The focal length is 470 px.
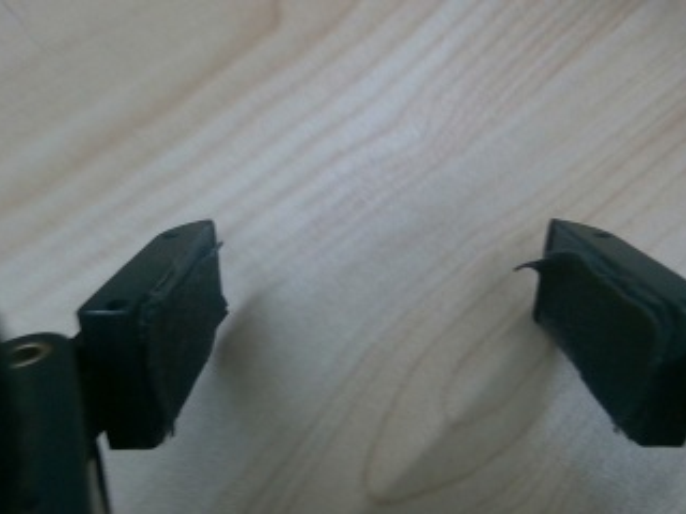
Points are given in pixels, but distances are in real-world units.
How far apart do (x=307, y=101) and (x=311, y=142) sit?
0.013 metres

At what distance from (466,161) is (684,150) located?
59mm

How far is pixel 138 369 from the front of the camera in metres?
0.066

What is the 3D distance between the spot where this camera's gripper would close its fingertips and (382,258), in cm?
0.9

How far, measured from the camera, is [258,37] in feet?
0.473

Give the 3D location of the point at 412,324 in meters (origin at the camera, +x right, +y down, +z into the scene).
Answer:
(0.017, 0.016, 0.113)

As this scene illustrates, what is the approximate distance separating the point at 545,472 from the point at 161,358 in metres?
0.085

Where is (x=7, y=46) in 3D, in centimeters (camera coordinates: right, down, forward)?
(-10.6, -6.7, 14.6)

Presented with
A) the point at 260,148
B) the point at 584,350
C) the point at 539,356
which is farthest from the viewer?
the point at 260,148

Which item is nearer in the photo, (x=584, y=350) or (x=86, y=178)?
(x=584, y=350)

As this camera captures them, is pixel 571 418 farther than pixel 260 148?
No

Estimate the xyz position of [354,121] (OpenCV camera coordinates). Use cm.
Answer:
(0.3, -3.9, 13.3)

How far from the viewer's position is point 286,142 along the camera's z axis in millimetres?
131

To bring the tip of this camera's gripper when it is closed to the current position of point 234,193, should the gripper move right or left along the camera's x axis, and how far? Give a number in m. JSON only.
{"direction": "left", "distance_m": 0.041}

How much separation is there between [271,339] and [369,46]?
0.093 meters

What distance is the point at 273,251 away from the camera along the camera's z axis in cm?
12.0

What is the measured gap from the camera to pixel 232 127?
13.3 centimetres

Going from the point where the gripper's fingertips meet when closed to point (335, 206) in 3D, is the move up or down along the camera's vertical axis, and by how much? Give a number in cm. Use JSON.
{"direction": "up", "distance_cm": 2.0}

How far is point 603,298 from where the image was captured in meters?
0.078

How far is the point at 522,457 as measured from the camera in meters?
0.102

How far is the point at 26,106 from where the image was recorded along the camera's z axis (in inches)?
5.38

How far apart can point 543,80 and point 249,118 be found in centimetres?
8.7

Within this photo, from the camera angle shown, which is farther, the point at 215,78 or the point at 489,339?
the point at 215,78

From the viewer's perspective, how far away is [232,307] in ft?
0.380

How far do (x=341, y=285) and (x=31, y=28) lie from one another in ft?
0.435

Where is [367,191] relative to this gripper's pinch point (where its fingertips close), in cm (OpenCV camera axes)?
(-0.5, -2.4, 1.3)

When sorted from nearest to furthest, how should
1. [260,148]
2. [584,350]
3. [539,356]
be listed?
[584,350]
[539,356]
[260,148]
